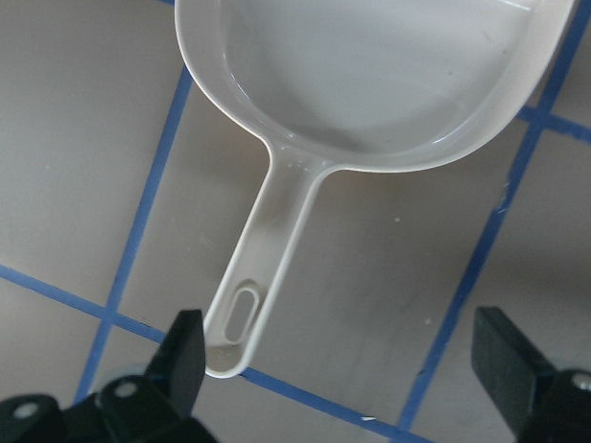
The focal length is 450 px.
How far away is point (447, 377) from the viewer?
1.039ft

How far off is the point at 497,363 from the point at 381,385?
20.9cm

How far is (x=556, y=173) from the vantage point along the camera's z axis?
0.970 feet

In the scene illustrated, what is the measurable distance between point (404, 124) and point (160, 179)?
176 mm

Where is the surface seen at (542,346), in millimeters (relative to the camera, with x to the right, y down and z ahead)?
(171, 87, 308)

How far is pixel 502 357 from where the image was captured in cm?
12.5

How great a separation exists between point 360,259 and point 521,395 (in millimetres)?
203

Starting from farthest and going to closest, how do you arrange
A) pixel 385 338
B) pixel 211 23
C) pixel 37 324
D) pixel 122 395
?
1. pixel 37 324
2. pixel 385 338
3. pixel 211 23
4. pixel 122 395

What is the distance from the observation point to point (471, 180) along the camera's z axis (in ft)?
0.99

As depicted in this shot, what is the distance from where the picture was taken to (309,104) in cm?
30.8

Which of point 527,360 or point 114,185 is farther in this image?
point 114,185

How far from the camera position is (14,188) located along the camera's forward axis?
339 mm

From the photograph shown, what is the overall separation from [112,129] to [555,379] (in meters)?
0.31

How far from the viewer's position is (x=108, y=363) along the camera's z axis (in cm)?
34.3

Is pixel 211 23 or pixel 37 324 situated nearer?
pixel 211 23

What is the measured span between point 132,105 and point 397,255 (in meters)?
0.22

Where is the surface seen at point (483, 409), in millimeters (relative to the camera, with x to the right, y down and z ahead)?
(133, 134, 316)

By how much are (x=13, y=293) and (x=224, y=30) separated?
25.2 centimetres

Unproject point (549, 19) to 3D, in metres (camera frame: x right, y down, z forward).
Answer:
(0.161, -0.128, 0.279)

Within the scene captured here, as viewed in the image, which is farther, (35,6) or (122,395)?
(35,6)

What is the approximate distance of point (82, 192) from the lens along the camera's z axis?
333 mm

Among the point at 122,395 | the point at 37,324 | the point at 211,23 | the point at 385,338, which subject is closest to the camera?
the point at 122,395

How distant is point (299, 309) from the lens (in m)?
0.32
